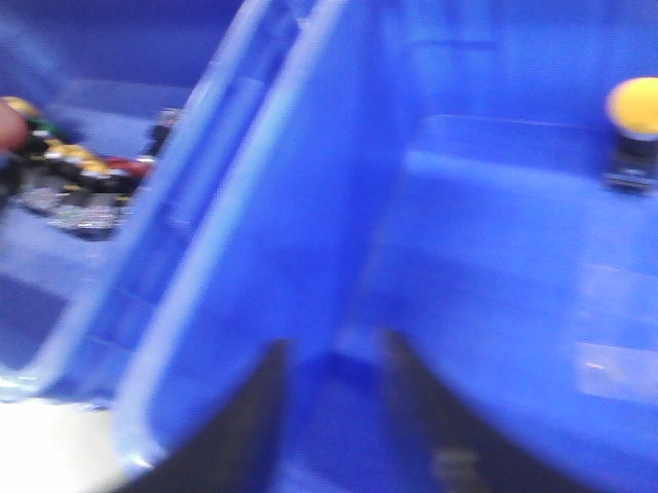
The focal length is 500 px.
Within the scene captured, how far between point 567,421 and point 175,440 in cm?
22.1

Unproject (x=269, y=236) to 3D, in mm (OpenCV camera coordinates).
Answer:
(-30, 1, 267)

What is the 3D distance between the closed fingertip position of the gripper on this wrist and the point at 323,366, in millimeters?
240

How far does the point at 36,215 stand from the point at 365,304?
0.39 metres

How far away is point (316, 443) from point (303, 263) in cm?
12.4

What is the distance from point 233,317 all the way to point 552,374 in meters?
0.20

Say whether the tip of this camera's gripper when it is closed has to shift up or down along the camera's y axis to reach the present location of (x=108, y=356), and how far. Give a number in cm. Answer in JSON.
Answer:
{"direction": "down", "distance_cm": 3.1}

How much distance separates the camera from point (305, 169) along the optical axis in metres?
0.28

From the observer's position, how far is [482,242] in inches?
14.33

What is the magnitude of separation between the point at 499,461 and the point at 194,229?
0.791 feet

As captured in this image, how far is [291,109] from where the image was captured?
0.868 feet

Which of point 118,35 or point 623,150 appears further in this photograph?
point 118,35

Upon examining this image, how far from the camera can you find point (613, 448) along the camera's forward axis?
0.934 ft

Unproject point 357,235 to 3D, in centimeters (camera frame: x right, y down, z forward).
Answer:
(2.2, 0.1, 36.0)

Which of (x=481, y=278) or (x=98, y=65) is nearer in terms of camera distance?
(x=481, y=278)

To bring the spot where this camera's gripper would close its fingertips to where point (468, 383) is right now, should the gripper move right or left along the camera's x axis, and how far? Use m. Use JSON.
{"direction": "right", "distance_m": 0.088}

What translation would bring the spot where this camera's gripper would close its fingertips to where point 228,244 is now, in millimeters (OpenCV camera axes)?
(-49, -27, 123)

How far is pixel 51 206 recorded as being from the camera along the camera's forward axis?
50.6cm

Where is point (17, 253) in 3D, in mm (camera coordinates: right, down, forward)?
(-320, 19, 530)

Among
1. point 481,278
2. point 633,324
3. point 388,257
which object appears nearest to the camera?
point 633,324

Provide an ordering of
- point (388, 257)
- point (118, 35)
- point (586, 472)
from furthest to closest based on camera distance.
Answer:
point (118, 35) → point (388, 257) → point (586, 472)

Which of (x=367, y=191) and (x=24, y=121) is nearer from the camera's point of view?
(x=367, y=191)

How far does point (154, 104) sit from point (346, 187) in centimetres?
32.8

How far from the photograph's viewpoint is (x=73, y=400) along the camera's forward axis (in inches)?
10.08

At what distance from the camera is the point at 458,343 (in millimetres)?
337

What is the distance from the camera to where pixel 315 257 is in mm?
313

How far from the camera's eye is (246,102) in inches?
12.17
